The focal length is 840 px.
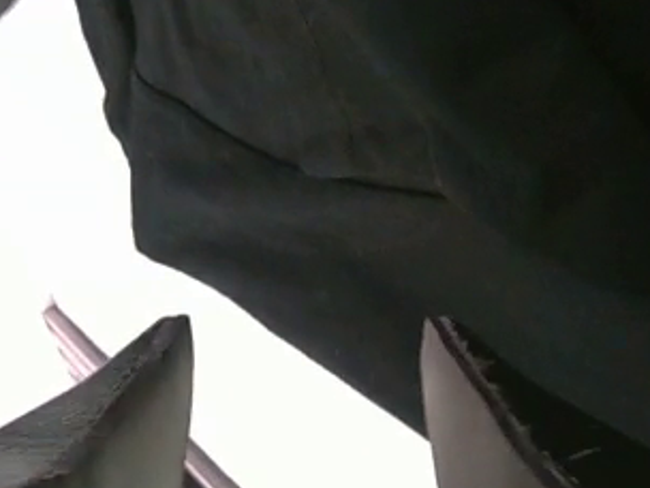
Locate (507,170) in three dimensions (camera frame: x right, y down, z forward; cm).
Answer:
(3.8, -1.5, 17.5)

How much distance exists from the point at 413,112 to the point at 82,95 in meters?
0.262

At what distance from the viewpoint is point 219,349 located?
0.398 metres

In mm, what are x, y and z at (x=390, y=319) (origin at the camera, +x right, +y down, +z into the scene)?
(19, 24, 255)

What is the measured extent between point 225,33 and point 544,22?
4.68 inches

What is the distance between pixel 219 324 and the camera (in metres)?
0.383

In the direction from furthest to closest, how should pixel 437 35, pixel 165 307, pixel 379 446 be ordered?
pixel 165 307 → pixel 379 446 → pixel 437 35

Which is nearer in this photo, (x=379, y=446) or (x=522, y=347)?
(x=522, y=347)

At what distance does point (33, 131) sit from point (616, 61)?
1.400 feet

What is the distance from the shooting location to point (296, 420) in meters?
0.354

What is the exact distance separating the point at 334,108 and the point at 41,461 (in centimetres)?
16.4

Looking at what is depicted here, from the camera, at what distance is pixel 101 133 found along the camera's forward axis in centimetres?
40.7

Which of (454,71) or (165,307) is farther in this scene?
(165,307)

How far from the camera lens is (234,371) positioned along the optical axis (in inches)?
15.36

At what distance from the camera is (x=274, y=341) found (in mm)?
335

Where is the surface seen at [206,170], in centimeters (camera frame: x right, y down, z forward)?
(-4.4, -2.6, 30.0)

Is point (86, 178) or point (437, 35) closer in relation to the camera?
point (437, 35)

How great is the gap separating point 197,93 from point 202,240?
6.9cm

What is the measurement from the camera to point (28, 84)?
1.561 feet

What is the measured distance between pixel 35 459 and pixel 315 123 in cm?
16.9

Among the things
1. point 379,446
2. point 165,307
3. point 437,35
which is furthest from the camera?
point 165,307

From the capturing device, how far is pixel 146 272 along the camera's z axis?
44.3 centimetres

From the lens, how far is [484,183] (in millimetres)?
180
